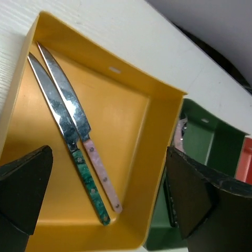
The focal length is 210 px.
Pixel (27, 198) and the yellow bin located at (135, 84): how much farther off is the second one?
Options: 6.2 in | 2.9 in | 1.4 in | 13.3 in
Answer: 6.2 in
Tell me if pixel (233, 172) is farther away than pixel (189, 166).
Options: No | Yes
Answer: Yes
From the viewpoint of this shot, is pixel (194, 212) under 2 in away?
Options: No | Yes
Answer: No
